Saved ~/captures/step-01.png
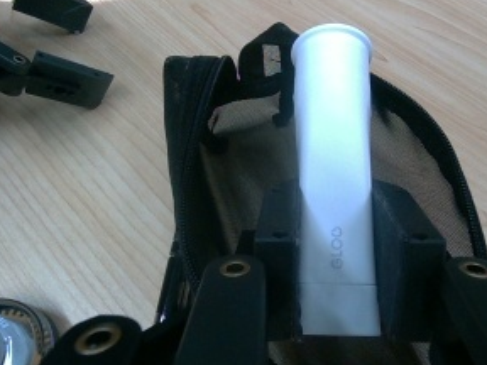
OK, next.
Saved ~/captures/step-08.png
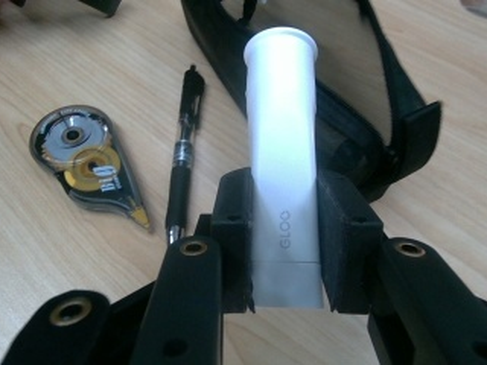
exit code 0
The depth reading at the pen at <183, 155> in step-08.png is 7.8 inches.
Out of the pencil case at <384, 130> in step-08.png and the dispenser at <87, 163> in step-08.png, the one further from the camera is the dispenser.
